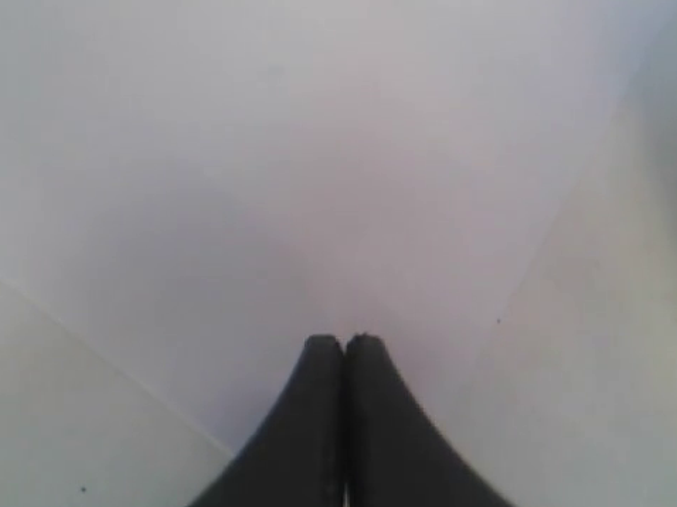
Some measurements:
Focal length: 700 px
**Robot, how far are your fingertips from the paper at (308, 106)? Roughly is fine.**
6 centimeters

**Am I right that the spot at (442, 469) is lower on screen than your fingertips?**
yes

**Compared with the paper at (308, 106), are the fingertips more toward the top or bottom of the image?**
bottom

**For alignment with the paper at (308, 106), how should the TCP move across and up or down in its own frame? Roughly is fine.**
1 centimeter left, then 4 centimeters up

